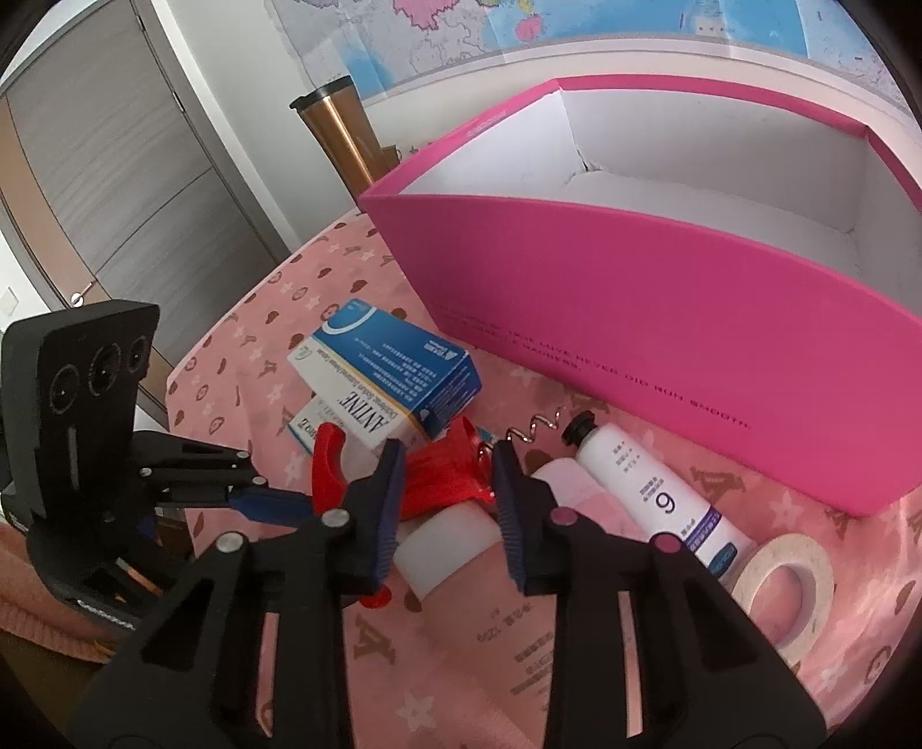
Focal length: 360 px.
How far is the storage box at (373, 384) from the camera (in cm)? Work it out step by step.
Actual span ≈ 5.9 cm
Endpoints: (338, 416), (430, 333)
Span in the image = sqrt((430 - 338)^2 + (416 - 333)^2) = 124 px
Depth = focal length * actual span / span in the image = 360 * 5.9 / 124 = 17.1 cm
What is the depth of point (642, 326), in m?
0.105
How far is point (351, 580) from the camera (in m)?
0.065
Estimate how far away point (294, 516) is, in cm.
14.5
